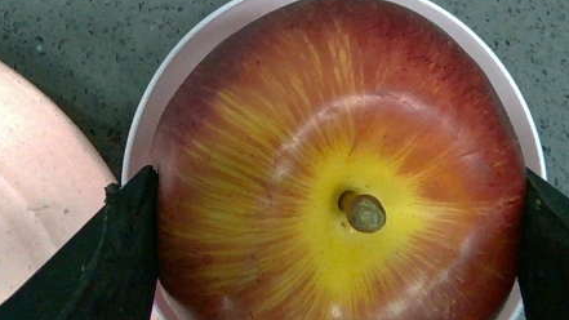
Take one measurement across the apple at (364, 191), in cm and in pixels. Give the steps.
True size ≈ 6.5 cm
Edge pixels: (159, 208), (525, 178)
Size in the image = √((525 − 159)² + (208 − 178)²) = 367 px
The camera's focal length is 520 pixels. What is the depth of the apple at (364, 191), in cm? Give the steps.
Distance = focal length × true size / size in the image = 520 × 6.5 / 367 = 9.2 cm
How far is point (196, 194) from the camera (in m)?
0.085
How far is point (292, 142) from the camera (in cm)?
8.3
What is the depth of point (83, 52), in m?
0.182
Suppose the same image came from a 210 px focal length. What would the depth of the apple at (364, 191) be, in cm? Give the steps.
Distance = focal length × true size / size in the image = 210 × 6.5 / 367 = 3.7 cm
